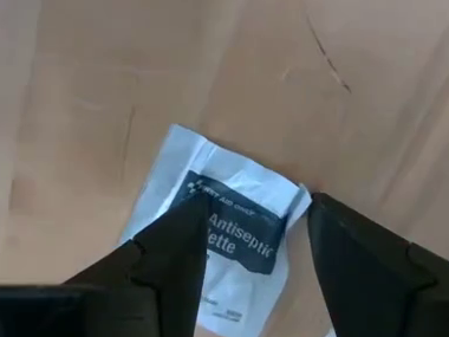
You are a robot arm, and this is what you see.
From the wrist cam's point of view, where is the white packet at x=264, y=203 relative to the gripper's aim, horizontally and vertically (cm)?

0.0 to the left; 0.4 up

